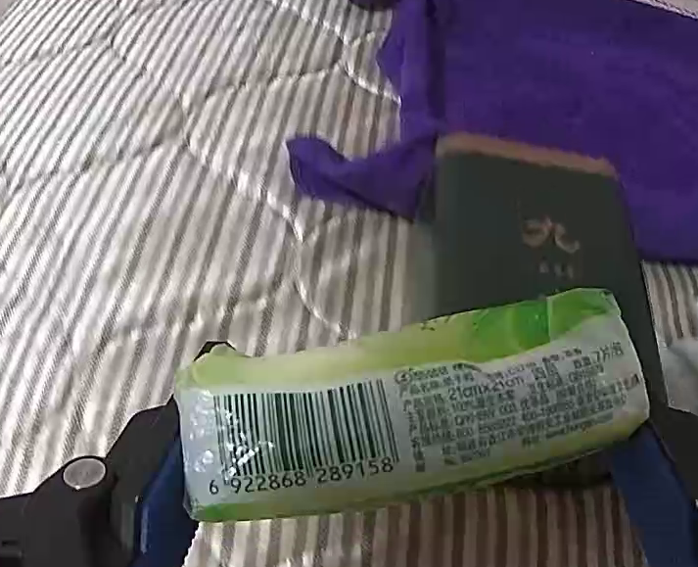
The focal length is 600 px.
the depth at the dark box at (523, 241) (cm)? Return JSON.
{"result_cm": 19.8}
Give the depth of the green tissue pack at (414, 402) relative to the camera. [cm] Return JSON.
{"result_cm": 8.7}
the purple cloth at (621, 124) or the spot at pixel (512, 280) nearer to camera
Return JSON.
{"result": "spot at pixel (512, 280)"}
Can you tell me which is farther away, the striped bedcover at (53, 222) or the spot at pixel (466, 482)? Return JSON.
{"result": "striped bedcover at (53, 222)"}
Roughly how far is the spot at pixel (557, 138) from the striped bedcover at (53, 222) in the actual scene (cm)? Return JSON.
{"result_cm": 26.8}
